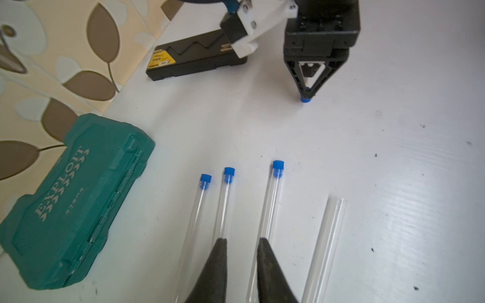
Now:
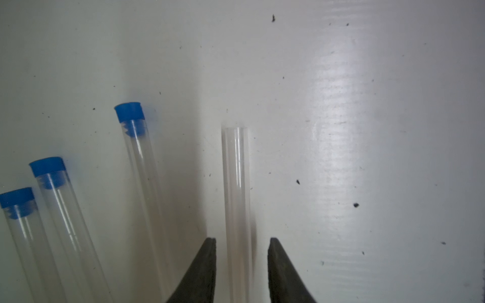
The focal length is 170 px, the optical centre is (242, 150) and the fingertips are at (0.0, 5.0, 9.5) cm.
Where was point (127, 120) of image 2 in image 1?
[276, 168]
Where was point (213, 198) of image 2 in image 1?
[310, 232]
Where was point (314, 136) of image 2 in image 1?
[390, 226]
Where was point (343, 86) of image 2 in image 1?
[415, 206]
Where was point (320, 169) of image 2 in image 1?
[390, 249]
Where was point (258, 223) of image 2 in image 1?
[334, 263]
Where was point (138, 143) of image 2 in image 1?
[277, 182]
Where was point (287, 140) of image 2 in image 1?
[370, 220]
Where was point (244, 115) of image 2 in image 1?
[345, 194]
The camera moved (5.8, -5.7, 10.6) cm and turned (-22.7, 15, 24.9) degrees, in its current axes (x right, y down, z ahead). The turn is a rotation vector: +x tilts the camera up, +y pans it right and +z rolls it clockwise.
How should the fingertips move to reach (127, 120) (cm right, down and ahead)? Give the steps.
Match in image 1: (276, 168)
Lens distortion: small
Corrected for the turn = (276, 168) rotated by (22.7, -15, -24.9) degrees = (222, 94)
Disparity in x = 222 − 127 = 95 px
Pixels from centre = 222 − 242 = -20 px
Depth = (focal length × move right − pixels from centre × move ahead) / disparity = (170 × 5.8 − (-20) × 10.6) / 95 = (986 − (-212)) / 95 = 1198 / 95 = 12.6 cm
Right of the camera = (x − centre x) × depth / focal length = (127 − 242) × 12.6 / 170 = -8.5 cm
Down from the camera = (y − centre y) × depth / focal length = (120 − 150) × 12.6 / 170 = -2.2 cm
Offset = (right, down, depth) − fingertips = (-8.5, -2.2, 12.6) − (0.0, 5.0, 9.5) = (-8.5, -7.2, 3.1) cm
Between the fingers? no
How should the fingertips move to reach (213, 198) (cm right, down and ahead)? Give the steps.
Match in image 1: (310, 232)
Lens distortion: small
Corrected for the turn = (310, 232) rotated by (22.7, -15, -24.9) degrees = (270, 136)
Disparity in y = 136 − 198 = -62 px
Pixels from centre = 136 − 150 = -14 px
Depth = (focal length × move down − pixels from centre × move ahead) / disparity = (170 × (-5.7) − (-14) × 10.6) / (-62) = (-969 − (-148.4)) / (-62) = -820.6 / (-62) = 13.2 cm
Right of the camera ≈ -2.2 cm
Down from the camera ≈ 3.4 cm
Offset = (right, down, depth) − fingertips = (-2.2, 3.4, 13.2) − (0.0, 5.0, 9.5) = (-2.2, -1.6, 3.7) cm
Between the fingers? no
